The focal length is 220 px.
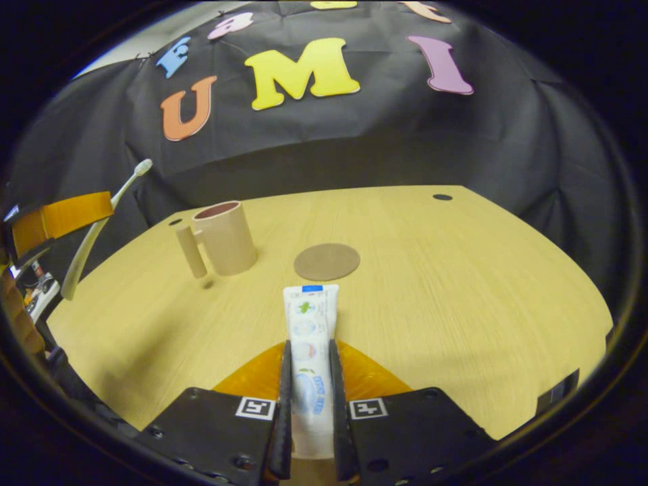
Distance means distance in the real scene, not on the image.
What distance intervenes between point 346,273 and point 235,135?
650mm

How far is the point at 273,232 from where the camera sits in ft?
1.389

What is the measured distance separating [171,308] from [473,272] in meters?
0.413

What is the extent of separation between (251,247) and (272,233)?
106 mm

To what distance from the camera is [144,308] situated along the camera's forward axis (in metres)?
0.233

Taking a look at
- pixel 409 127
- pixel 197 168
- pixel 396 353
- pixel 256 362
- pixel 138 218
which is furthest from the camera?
pixel 138 218

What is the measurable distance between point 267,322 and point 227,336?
4.9cm

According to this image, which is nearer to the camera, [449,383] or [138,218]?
[449,383]

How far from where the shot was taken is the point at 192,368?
15.0 centimetres

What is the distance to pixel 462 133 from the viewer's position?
18.82 inches

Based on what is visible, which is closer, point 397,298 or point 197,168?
point 397,298

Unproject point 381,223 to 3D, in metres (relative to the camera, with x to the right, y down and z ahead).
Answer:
(0.108, -0.041, 0.397)

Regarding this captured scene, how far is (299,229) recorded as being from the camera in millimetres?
418

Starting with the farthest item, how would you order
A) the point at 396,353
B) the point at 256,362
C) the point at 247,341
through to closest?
the point at 247,341, the point at 396,353, the point at 256,362

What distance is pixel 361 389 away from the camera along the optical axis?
0.080m

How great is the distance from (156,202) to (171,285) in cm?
76.8

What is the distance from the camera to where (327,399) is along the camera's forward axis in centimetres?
9.2

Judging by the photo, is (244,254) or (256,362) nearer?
(256,362)

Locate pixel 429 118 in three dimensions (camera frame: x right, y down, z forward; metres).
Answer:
(0.316, -0.421, 0.485)

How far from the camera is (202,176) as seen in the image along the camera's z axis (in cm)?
67.8

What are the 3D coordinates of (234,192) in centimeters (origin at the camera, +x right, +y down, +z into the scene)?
(-31.2, -20.2, 70.0)

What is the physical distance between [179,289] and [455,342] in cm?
37.0

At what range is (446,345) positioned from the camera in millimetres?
152
